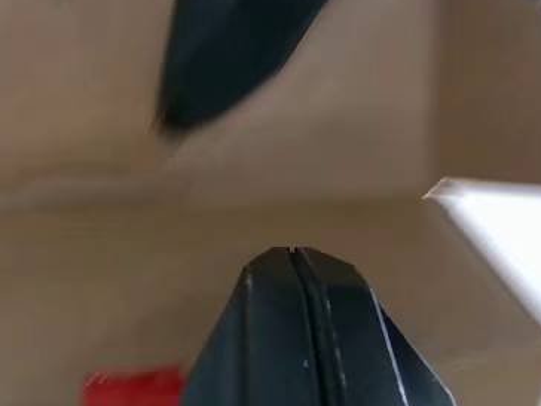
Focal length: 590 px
Input: depth of the point at (286, 249)
Use mm.
Output: 89 millimeters.
Input: I want to know how far the point at (320, 314) is from the point at (133, 124). Use mm.
Output: 93 millimeters.
Input: What's the distance from my viewpoint to the point at (133, 124) (mm)?
Output: 146 millimeters.
Input: how far apart the point at (243, 115) and the point at (286, 249)
Use mm.
Output: 69 millimeters.
Input: What's the camera's distance to the point at (247, 92) (mm)?
Output: 145 millimeters.
Input: From the camera, how far is the point at (243, 115) (mm)?
Output: 151 millimeters.
